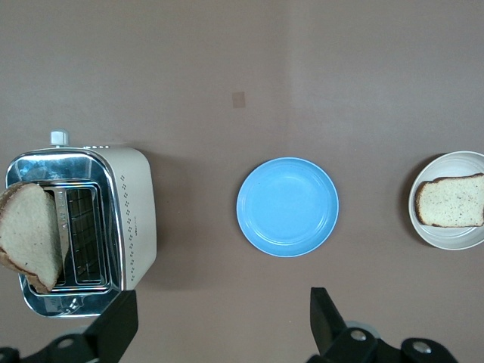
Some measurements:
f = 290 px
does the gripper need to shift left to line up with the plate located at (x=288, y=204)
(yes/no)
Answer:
no
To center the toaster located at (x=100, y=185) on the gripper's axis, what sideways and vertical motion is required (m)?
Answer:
left by 0.19 m, up by 0.04 m
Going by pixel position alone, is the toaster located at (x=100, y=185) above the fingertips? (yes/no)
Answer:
yes
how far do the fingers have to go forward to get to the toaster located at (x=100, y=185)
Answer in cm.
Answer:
approximately 24 cm
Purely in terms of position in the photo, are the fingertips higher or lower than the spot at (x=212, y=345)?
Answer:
higher
